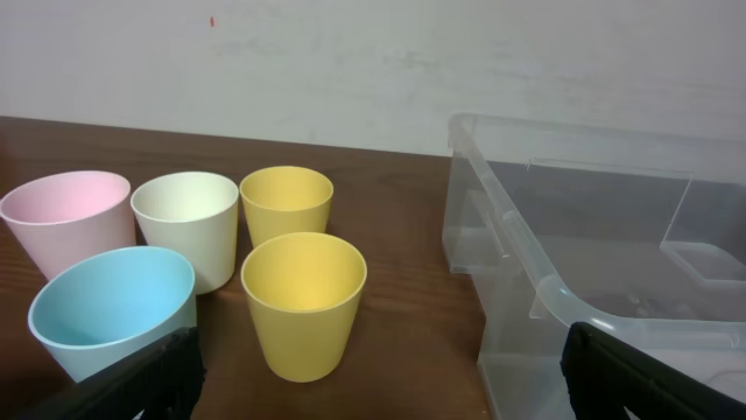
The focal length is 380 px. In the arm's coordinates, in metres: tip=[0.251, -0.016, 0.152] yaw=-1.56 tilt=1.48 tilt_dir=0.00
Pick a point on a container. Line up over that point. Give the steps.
Container: at (595, 226)
Where the gripper would land: below the image
Offset right in the image: about 0.279 m
Offset up in the image: about 0.308 m
Image right, in the arm's axes = (cos(yaw), sin(yaw)) = (cos(-1.56), sin(-1.56)) = (0.011, -1.000)
Image up, in the arm's axes = (-sin(yaw), cos(yaw)) = (1.000, 0.011)
Move = offset right * image right + offset up * image up = 0.279 * (0.011, -1.000) + 0.308 * (1.000, 0.011) = (0.311, -0.276) m
Target = tip + move = (0.251, -0.016) + (0.311, -0.276) = (0.562, -0.292) m
Distance to move = sqrt(0.311^2 + (-0.276)^2) = 0.416 m
Lined up to begin with (within 0.02 m)? 0.416 >= 0.02, so no
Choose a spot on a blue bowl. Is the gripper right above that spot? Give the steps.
Blue bowl: at (118, 301)
Where the gripper would land: below the image
Offset right in the image: about -0.149 m
Offset up in the image: about 0.108 m
Image right, in the arm's axes = (cos(yaw), sin(yaw)) = (cos(-1.56), sin(-1.56)) = (0.011, -1.000)
Image up, in the arm's axes = (-sin(yaw), cos(yaw)) = (1.000, 0.011)
Move = offset right * image right + offset up * image up = -0.149 * (0.011, -1.000) + 0.108 * (1.000, 0.011) = (0.106, 0.150) m
Target = tip + move = (0.251, -0.016) + (0.106, 0.150) = (0.357, 0.134) m
Distance to move = sqrt(0.106^2 + 0.150^2) = 0.184 m
Lined up (within 0.02 m)? 0.184 >= 0.02, so no
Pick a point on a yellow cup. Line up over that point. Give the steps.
Yellow cup: at (304, 270)
Where the gripper would land: below the image
Offset right in the image: about -0.037 m
Offset up in the image: about 0.145 m
Image right, in the arm's axes = (cos(yaw), sin(yaw)) = (cos(-1.56), sin(-1.56)) = (0.011, -1.000)
Image up, in the arm's axes = (-sin(yaw), cos(yaw)) = (1.000, 0.011)
Move = offset right * image right + offset up * image up = -0.037 * (0.011, -1.000) + 0.145 * (1.000, 0.011) = (0.145, 0.039) m
Target = tip + move = (0.251, -0.016) + (0.145, 0.039) = (0.396, 0.023) m
Distance to move = sqrt(0.145^2 + 0.039^2) = 0.150 m
Lined up to begin with (within 0.02 m)? 0.150 >= 0.02, so no
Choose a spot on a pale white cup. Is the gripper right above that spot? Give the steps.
Pale white cup: at (184, 202)
Where the gripper would land: below the image
Offset right in the image: about -0.153 m
Offset up in the image: about 0.216 m
Image right, in the arm's axes = (cos(yaw), sin(yaw)) = (cos(-1.56), sin(-1.56)) = (0.011, -1.000)
Image up, in the arm's axes = (-sin(yaw), cos(yaw)) = (1.000, 0.011)
Move = offset right * image right + offset up * image up = -0.153 * (0.011, -1.000) + 0.216 * (1.000, 0.011) = (0.214, 0.155) m
Target = tip + move = (0.251, -0.016) + (0.214, 0.155) = (0.465, 0.139) m
Distance to move = sqrt(0.214^2 + 0.155^2) = 0.264 m
Lined up (within 0.02 m)? 0.264 >= 0.02, so no
